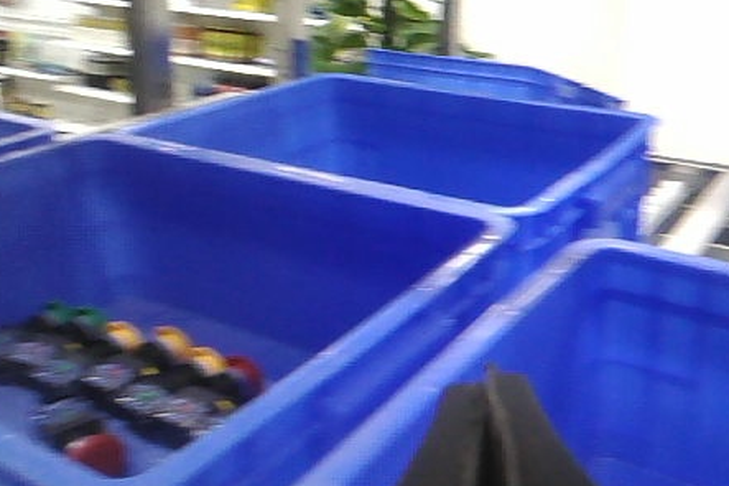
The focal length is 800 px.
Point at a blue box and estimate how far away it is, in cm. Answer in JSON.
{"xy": [418, 147], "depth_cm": 91.4}
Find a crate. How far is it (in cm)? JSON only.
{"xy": [338, 285], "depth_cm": 60.6}
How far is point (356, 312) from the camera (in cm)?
60.6
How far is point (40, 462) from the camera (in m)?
0.310
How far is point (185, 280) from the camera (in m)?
0.704
